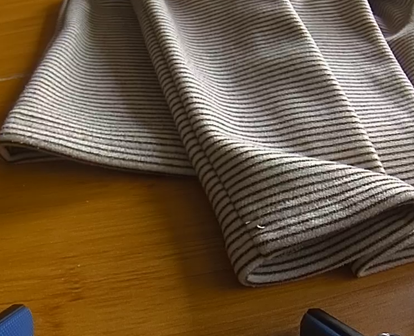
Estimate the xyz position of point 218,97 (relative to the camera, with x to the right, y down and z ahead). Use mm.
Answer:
(6, -37, 219)

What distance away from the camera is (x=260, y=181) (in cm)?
16.9

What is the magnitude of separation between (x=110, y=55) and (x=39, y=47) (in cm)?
6.3

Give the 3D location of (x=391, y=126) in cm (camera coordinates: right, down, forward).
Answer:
(10.7, -2.6, 22.3)

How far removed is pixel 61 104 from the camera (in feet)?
0.683

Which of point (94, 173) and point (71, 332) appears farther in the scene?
point (94, 173)

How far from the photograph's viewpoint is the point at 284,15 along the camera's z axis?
0.849ft

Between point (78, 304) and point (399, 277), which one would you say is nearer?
point (78, 304)

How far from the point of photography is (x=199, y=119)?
0.194m

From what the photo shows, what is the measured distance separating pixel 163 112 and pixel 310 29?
14.4 cm

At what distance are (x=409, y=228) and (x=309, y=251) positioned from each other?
4.6 cm

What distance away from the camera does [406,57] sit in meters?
0.276

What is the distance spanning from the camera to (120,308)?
5.96 inches

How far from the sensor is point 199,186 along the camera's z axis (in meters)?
0.196

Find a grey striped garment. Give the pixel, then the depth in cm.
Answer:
(253,89), 22.8 cm

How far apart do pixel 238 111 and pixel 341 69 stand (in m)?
0.093

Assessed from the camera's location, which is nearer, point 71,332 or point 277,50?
point 71,332

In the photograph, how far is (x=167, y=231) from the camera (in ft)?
0.585
